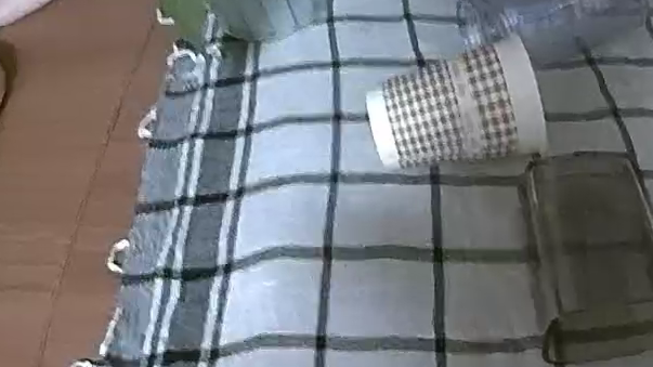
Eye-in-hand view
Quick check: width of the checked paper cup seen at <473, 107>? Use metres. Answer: 0.057 metres
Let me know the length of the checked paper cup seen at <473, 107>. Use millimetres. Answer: 95 millimetres
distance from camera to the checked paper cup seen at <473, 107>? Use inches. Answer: 14.2 inches
